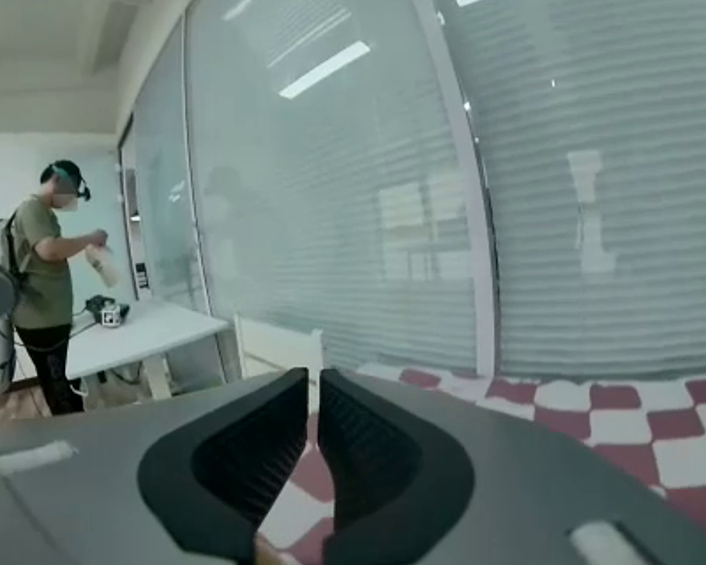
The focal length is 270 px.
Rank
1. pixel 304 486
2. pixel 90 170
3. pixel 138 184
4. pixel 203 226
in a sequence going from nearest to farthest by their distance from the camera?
1. pixel 304 486
2. pixel 203 226
3. pixel 138 184
4. pixel 90 170

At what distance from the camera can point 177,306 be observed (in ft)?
4.19

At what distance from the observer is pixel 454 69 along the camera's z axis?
0.37 metres

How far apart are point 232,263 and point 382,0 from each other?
90.3 cm

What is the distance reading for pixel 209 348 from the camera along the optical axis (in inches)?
45.86

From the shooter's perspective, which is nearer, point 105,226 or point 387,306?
point 387,306

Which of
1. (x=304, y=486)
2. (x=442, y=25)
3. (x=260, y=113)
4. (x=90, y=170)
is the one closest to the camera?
(x=304, y=486)

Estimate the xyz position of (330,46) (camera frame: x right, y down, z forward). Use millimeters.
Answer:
(-38, -545, 478)

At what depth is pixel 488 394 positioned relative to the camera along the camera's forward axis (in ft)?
1.37

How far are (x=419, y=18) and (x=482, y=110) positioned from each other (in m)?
0.23

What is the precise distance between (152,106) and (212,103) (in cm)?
87.6

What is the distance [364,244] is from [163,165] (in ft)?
4.27

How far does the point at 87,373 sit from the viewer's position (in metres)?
0.55

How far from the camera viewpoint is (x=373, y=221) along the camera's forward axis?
0.56 m

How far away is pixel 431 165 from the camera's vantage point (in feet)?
1.50

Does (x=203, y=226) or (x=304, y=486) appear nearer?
(x=304, y=486)

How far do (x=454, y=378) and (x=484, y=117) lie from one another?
1.514 feet

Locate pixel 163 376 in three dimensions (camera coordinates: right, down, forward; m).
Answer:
(-0.694, 0.379, 0.849)

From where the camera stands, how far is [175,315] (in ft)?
3.65

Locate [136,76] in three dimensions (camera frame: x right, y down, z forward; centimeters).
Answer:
(-161.9, -151.5, 125.6)

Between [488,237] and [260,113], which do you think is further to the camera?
[260,113]

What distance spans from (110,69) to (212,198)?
2971 mm

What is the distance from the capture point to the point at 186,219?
3.485 ft
